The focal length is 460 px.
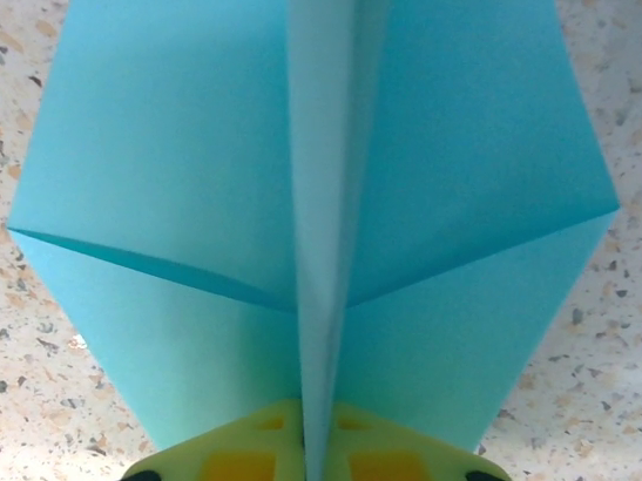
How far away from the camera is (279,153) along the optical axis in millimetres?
80

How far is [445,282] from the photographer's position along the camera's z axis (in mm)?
84

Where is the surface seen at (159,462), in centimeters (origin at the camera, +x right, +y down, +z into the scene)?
(-2.3, 3.2, 6.3)

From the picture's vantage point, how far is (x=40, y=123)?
0.079 meters

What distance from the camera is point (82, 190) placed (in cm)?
8.1

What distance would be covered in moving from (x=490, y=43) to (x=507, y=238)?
0.108ft

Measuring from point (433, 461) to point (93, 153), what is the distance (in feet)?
0.246

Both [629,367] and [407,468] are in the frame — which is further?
[629,367]

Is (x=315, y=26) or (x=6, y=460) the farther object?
(x=6, y=460)

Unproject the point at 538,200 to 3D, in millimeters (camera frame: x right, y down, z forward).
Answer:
(38, -7, 81)

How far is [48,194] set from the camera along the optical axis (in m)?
0.081

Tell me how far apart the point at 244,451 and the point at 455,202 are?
0.054 m

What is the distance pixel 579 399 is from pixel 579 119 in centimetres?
5.4

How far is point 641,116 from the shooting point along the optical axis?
8.0cm

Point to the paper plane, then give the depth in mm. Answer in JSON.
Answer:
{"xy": [162, 143], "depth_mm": 79}

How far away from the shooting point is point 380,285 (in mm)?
84

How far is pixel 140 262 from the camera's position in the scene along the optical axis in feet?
0.271
